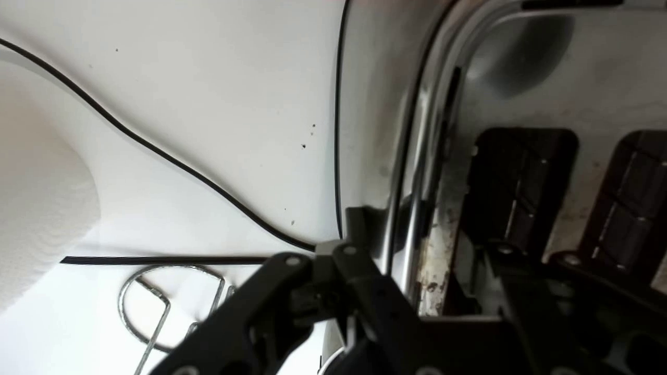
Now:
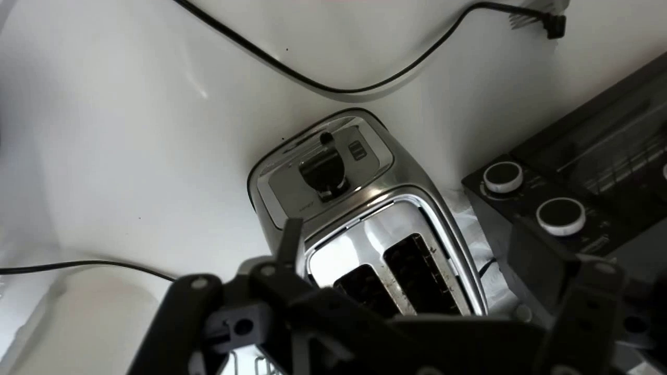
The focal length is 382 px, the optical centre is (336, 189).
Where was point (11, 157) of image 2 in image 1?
out of view
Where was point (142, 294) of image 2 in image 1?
[81, 161]
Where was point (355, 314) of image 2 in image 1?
on the gripper
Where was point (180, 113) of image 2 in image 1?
out of view
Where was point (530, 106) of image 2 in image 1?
out of view
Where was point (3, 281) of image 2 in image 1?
out of view
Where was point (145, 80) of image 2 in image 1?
out of view
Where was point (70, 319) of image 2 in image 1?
out of view
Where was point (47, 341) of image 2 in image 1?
out of view
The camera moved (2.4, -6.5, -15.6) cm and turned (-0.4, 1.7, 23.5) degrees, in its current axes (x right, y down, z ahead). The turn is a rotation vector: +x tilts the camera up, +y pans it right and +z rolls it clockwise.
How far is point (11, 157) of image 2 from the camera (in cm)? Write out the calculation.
Same point in image 1: out of view, so can't triangulate
Depth: about 37.9 cm
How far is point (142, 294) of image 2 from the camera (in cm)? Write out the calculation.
Same point in image 1: (81, 161)
Lens distortion: small
Without the rotation = (81, 161) rotated by (0.4, -1.7, -23.5) degrees = (74, 266)
Disparity in x = 74 - 142 = -68 px
Pixels from centre = 74 - 336 = -262 px
Depth = (focal length * move right - pixels from centre * move ahead) / disparity = (382 * 2.4 - (-262) * (-15.6)) / (-68) = (916.8 - 4087.2) / (-68) = -3170.4 / (-68) = 46.6 cm
